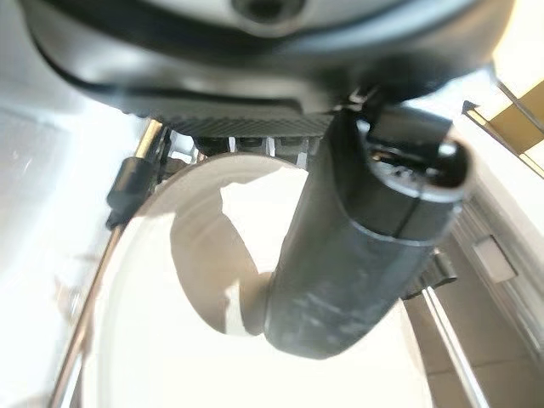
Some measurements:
(1) Less than 50 mm between the lens and the point at 203,170?
Solution: No.
(2) Tell me how far into the scene the point at 372,291 sits, measured from the camera. Answer in millimetres. A rough figure will do.
Solution: 63 mm.
(3) Length of the straight line joining the point at 188,325 and the point at 203,170? Answer in millimetres. A rough figure will do.
Solution: 63 mm.
(4) How far is the point at 302,313 from me, looking through this camera? Answer in millimetres. A rough figure will do.
Solution: 76 mm.
(5) Distance from camera to the point at 317,295: does it exceed 40 mm?
Solution: Yes.
(6) What's the z-distance of the point at 269,353 from the camera? Answer in millimetres. A rough figure will do.
Solution: 117 mm.
(7) How far from the camera would you say the point at 188,325 is? Answer in millimetres. A rough figure will do.
Solution: 105 mm.
